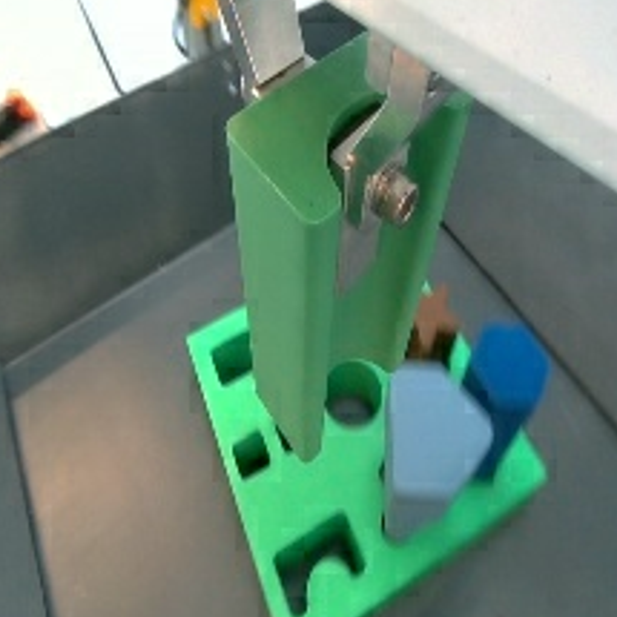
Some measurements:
Check if the surface at (x=500, y=477) is closer to camera than the surface at (x=144, y=251). (yes/no)
yes

camera distance: the surface at (x=503, y=322) less than the surface at (x=228, y=595)? (yes/no)
no

Compute the depth of the surface at (x=233, y=328) in camera coordinates. (Unit: mm)
Depth: 426 mm.

